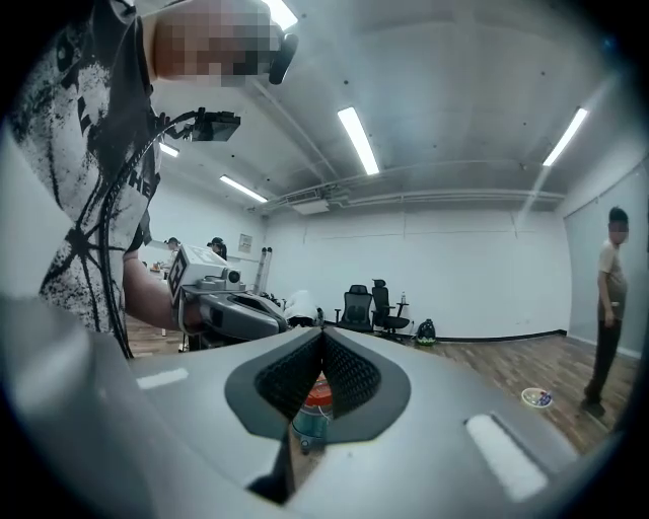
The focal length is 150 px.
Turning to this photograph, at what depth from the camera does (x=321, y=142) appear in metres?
2.506

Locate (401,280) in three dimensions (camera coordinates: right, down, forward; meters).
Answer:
(1.572, 0.531, 2.953)

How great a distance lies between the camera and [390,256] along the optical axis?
314.8 centimetres

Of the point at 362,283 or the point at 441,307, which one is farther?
the point at 362,283

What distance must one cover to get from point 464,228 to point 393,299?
2.117 metres

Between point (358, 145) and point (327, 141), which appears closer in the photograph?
point (358, 145)

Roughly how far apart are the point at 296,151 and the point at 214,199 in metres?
2.762

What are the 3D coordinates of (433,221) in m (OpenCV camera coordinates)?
(2.311, -0.709, 2.827)

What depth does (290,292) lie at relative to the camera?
4229 mm

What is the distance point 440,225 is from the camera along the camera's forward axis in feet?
8.992

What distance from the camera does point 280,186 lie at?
3.882 metres

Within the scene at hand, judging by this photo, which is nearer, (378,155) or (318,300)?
(378,155)

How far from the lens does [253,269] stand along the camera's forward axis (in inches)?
193.94

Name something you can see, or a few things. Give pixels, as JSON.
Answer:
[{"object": "vacuum", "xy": [316, 397]}]

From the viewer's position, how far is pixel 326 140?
8.041 feet

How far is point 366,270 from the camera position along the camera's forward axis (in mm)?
3349

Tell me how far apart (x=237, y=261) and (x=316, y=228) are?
2.700 m

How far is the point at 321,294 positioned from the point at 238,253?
2.922 meters
